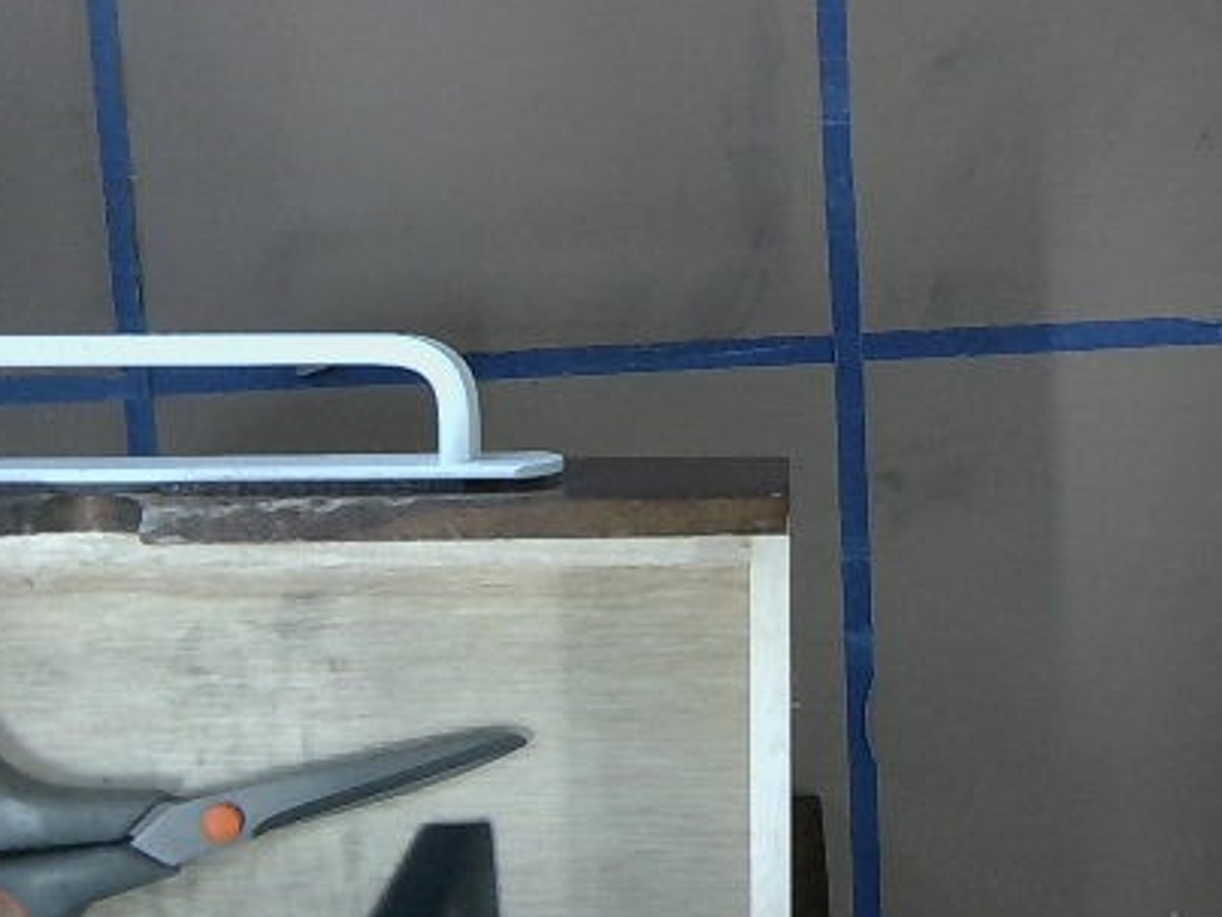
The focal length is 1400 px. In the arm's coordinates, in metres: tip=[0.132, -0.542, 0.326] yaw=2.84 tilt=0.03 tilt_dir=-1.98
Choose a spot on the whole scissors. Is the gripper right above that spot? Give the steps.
Whole scissors: at (113, 827)
Spot straight below the gripper: (845, 438)
Offset right in the picture ≈ -0.196 m
Offset up in the picture ≈ -0.081 m
Picture right, in the arm's axes = (cos(yaw), sin(yaw)) = (cos(2.84), sin(2.84)) = (-0.955, 0.297)
Picture up, in the arm's axes = (-sin(yaw), cos(yaw)) = (-0.297, -0.955)
Move = offset right × picture right + offset up × picture up = -0.196 × (-0.955, 0.297) + (-0.081) × (-0.297, -0.955) = (0.211, 0.019) m
Goal = tip + move = (0.132, -0.542) + (0.211, 0.019) = (0.343, -0.523) m
Distance to move = √(0.211² + 0.019²) = 0.212 m
Lined up (within 0.02 m)? 0.212 ≥ 0.02, so no
